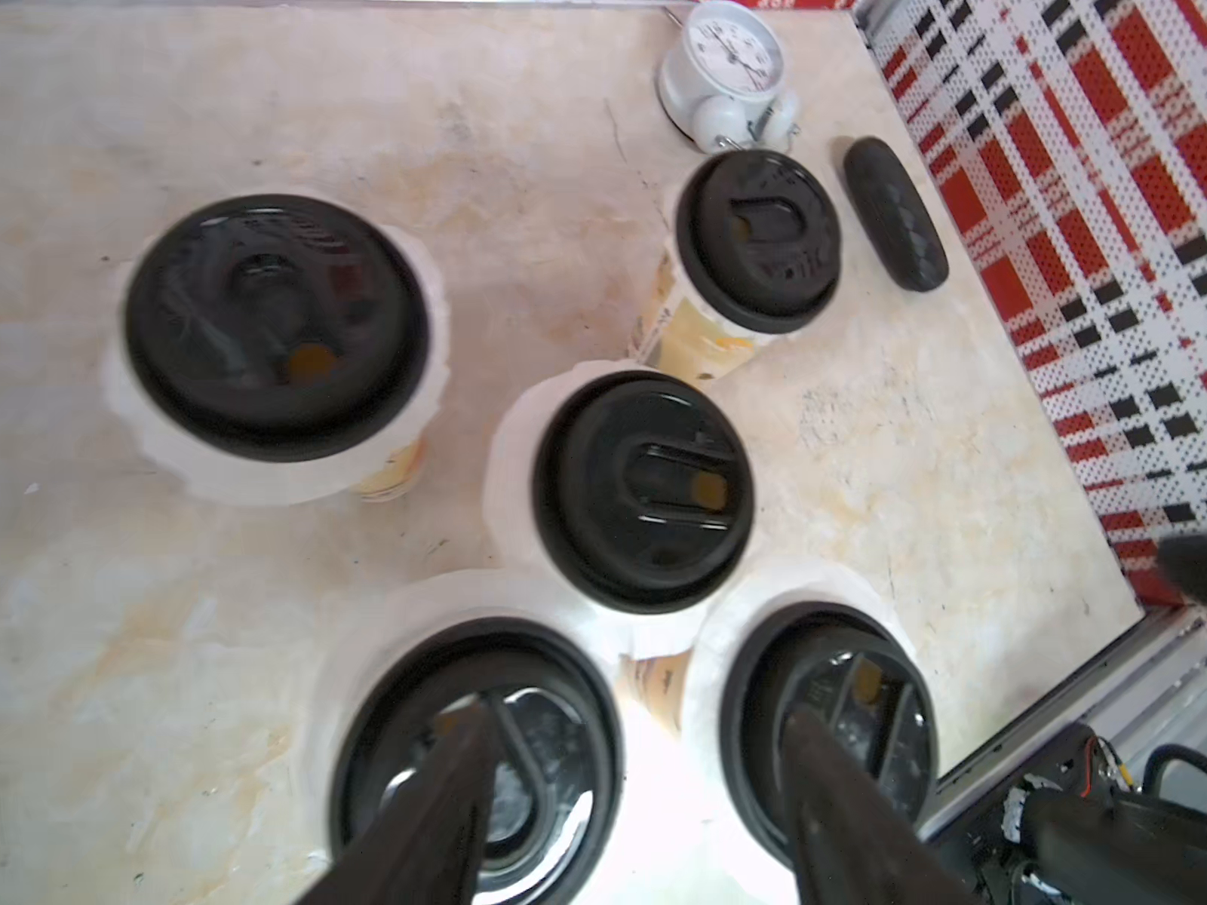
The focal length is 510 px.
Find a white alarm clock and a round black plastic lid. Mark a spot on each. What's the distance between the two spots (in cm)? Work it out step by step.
White alarm clock: at (725, 96), depth ≈ 44.3 cm
Round black plastic lid: at (760, 240), depth ≈ 23.5 cm
Gap in the image plane ≈ 19.8 cm
Depth gap = 44.3 - 23.5 = 20.8 cm
Total distance = sqrt(gap in the image plane^2 + depth gap^2) = sqrt(19.8^2 + 20.8^2) = 28.7 cm
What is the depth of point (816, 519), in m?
0.422
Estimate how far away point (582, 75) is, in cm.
46.8
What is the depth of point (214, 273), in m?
0.157
